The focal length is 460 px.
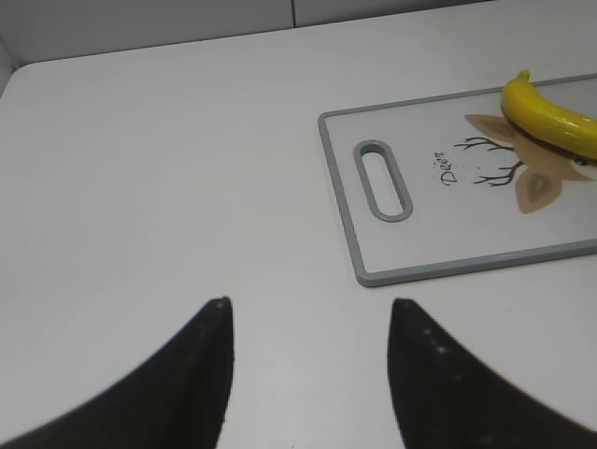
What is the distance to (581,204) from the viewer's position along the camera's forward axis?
0.416 m

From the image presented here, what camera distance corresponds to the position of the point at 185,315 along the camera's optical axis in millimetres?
385

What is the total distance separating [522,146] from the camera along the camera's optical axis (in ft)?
1.523

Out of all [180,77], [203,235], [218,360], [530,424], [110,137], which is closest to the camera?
[530,424]

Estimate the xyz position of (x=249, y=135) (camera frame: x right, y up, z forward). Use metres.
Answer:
(-0.055, 0.101, 0.517)

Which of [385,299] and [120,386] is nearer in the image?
[120,386]

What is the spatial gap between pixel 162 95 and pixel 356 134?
25.5 cm

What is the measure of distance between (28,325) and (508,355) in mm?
383

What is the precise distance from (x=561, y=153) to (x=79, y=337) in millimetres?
472

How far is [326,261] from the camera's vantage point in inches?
16.01

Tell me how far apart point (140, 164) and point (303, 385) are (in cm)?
30.0

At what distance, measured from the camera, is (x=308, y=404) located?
334 mm

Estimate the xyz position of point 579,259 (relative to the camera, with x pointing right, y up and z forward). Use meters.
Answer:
(0.237, -0.029, 0.389)

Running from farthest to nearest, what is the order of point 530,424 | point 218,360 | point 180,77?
point 180,77 > point 218,360 > point 530,424

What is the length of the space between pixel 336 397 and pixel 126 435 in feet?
0.961

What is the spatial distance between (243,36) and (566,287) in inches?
20.29

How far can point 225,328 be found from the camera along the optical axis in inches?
4.20

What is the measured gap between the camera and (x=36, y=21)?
1.964 feet

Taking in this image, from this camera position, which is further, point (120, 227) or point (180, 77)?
point (180, 77)

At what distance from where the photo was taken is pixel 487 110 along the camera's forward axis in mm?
503

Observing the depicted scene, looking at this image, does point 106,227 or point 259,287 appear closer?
point 259,287

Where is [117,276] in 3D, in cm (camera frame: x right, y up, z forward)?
(-16.1, -4.6, 41.3)

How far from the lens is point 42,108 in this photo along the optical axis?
576 mm
